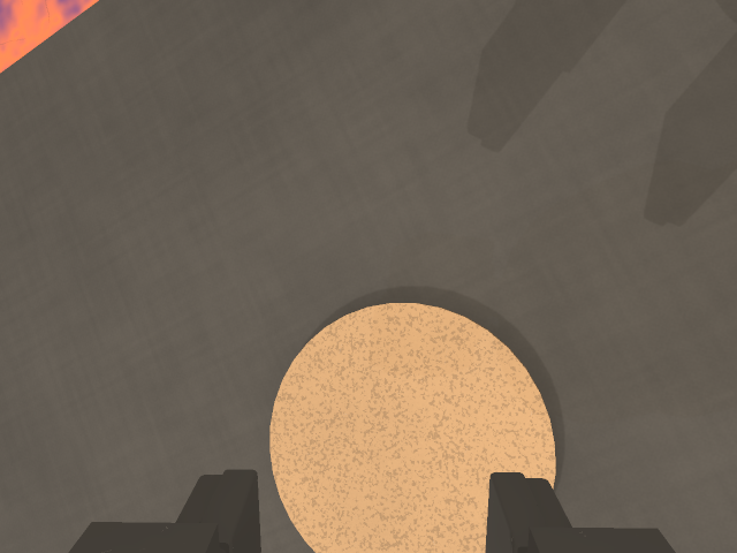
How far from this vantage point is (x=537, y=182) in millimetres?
183

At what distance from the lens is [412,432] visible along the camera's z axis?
0.185 metres

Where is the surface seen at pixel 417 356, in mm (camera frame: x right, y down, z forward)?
(17, 27, 186)

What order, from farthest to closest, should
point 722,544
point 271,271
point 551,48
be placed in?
point 271,271, point 551,48, point 722,544

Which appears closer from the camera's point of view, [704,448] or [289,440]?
[704,448]

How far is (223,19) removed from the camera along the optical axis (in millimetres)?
220

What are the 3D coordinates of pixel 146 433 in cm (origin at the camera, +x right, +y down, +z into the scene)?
(-8.8, 6.3, 21.8)

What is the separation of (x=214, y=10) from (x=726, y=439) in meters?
0.237

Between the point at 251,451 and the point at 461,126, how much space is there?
0.141m

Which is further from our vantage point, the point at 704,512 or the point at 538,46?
the point at 538,46

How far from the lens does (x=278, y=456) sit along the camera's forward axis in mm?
198

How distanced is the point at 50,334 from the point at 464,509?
7.24 inches

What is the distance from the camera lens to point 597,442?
17.3 cm

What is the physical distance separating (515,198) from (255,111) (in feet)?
0.346

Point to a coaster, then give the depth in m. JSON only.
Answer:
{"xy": [403, 431], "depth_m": 0.186}

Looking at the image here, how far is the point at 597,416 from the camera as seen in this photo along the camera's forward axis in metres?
0.173

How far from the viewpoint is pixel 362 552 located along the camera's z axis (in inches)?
7.37

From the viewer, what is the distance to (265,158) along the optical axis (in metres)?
0.211
